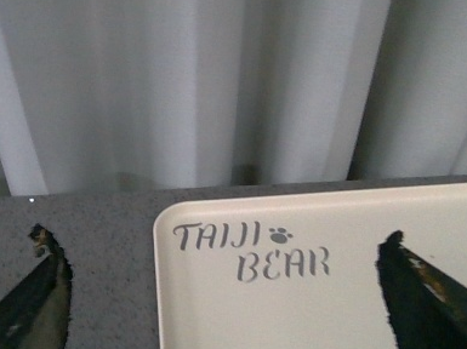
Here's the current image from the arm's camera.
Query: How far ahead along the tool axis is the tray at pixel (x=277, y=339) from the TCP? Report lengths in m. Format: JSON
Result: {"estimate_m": 0.170}
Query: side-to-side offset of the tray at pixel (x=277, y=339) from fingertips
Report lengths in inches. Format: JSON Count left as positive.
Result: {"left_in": -2.8}
